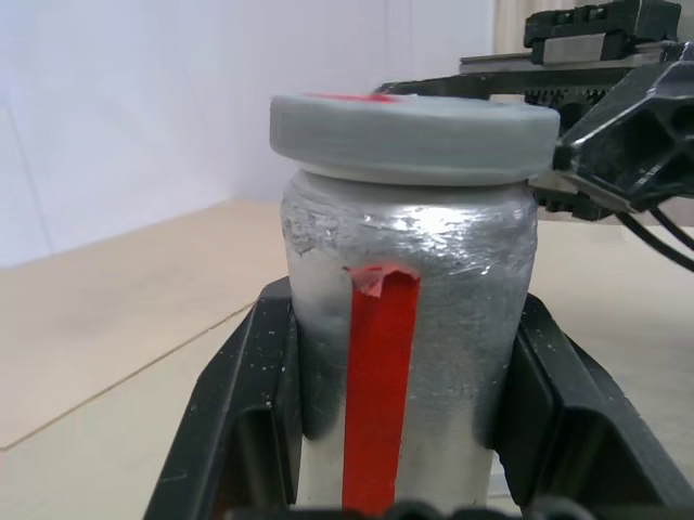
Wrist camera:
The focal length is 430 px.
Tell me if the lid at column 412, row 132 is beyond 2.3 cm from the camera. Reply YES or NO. YES
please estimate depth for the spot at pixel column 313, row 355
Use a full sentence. By my estimate, the spot at pixel column 313, row 355 is 7.1 cm from the camera.
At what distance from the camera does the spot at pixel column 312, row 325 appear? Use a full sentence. Relative to the camera, the spot at pixel column 312, row 325 sits at a depth of 6.9 cm.
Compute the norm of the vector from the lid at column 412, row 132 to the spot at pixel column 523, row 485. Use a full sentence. The vector from the lid at column 412, row 132 to the spot at pixel column 523, row 485 has a length of 5.7 cm.
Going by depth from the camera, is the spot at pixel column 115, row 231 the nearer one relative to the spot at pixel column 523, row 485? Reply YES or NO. NO
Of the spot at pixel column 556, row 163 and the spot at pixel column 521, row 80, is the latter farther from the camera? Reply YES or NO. YES
